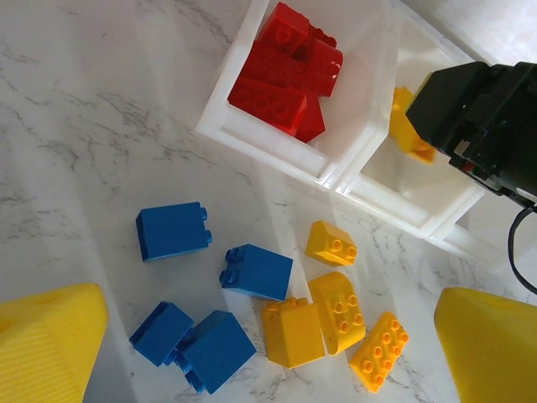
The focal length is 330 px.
Were this image turned on its side clockwise, would the yellow block at [372, 363] be shown below or above the small red studded plastic brick at [284, 31]?
Options: below | above
below
If the robot clears objects from right to left in the image, which does it pick first, the yellow block at [372, 363] or the small red studded plastic brick at [284, 31]?
Options: the yellow block | the small red studded plastic brick
the yellow block
